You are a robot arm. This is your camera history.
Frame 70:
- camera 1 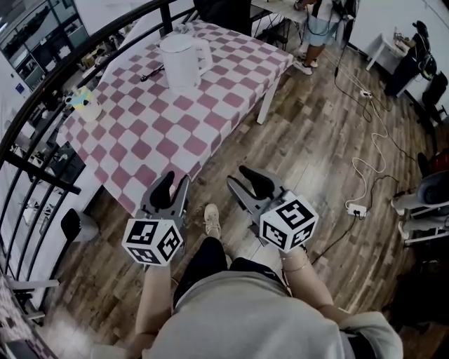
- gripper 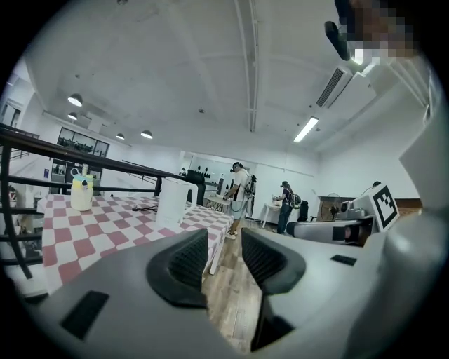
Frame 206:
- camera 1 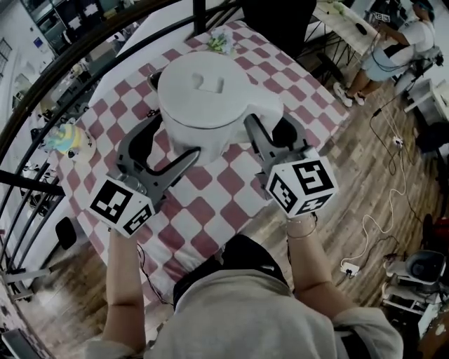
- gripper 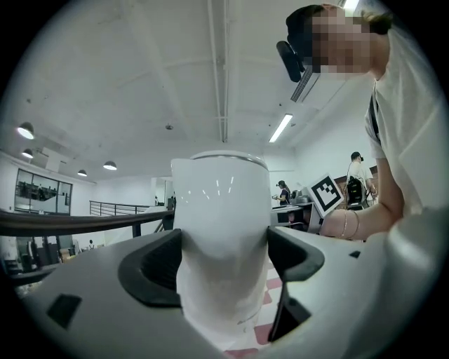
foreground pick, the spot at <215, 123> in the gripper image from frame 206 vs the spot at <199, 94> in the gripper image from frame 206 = The spot at <199, 94> in the gripper image from frame 206
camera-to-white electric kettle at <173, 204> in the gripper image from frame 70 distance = 0.5 m
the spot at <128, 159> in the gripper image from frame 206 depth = 3.7 m
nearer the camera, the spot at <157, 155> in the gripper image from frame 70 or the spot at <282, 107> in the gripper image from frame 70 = The spot at <282, 107> in the gripper image from frame 70
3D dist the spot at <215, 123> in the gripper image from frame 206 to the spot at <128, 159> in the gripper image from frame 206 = 4.1 m
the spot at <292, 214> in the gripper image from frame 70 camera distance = 3.3 m
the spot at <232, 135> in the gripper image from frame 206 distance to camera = 3.6 m
